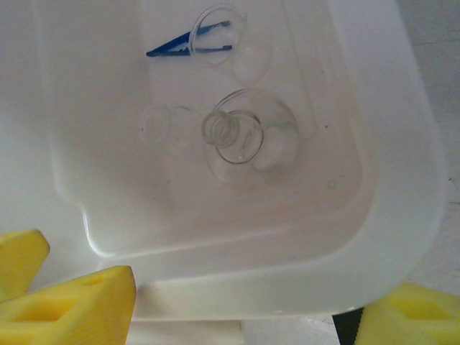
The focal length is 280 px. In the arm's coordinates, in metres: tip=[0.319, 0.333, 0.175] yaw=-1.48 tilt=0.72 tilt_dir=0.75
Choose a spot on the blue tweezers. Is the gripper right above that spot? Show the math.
Blue tweezers: pixel (163, 50)
Spot straight below the gripper: (231, 280)
Offset right in the image ~ -0.158 m
Offset up in the image ~ 0.191 m
Image right, in the arm's axes = (cos(yaw), sin(yaw)) = (cos(-1.48), sin(-1.48)) = (0.091, -0.996)
Image up, in the arm's axes = (-sin(yaw), cos(yaw)) = (0.996, 0.091)
Move = offset right * image right + offset up * image up = -0.158 * (0.091, -0.996) + 0.191 * (0.996, 0.091) = (0.176, 0.175) m
Target = tip + move = (0.319, 0.333) + (0.176, 0.175) = (0.495, 0.508) m
Distance to move = sqrt(0.176**2 + 0.175**2) = 0.248 m
Lined up (within 0.02 m)? 0.248 >= 0.02, so no
